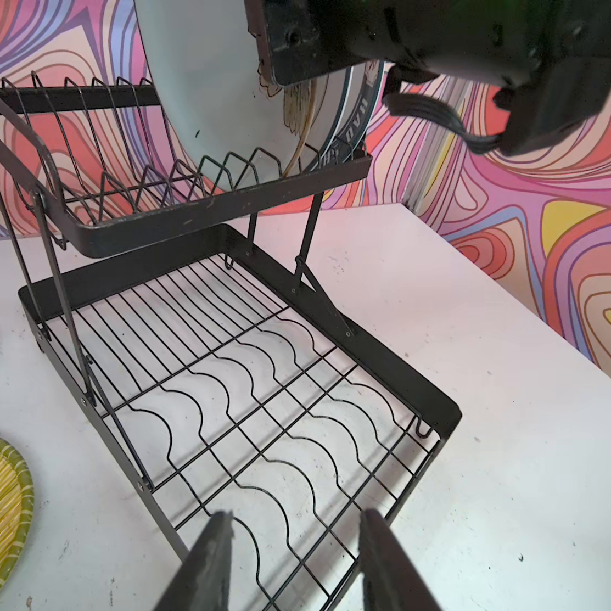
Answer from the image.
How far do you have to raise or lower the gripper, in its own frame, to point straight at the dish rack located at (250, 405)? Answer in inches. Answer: Go 6.8 inches down.
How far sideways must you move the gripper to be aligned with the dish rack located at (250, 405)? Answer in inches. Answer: Estimate: 1.8 inches left.
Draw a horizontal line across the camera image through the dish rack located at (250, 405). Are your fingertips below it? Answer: Yes.
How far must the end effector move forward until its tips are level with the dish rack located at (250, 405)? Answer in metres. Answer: I'd say 0.267 metres.
